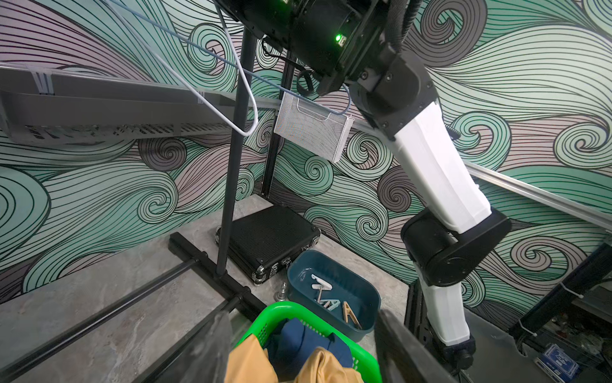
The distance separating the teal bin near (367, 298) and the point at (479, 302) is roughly 42.3 cm.
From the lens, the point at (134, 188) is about 56.0 cm away.
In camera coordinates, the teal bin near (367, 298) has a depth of 60.5 cm.
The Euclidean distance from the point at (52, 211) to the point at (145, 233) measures 21.1 cm.
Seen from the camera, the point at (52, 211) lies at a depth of 44.2 cm.
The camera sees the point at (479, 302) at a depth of 71.0 cm.
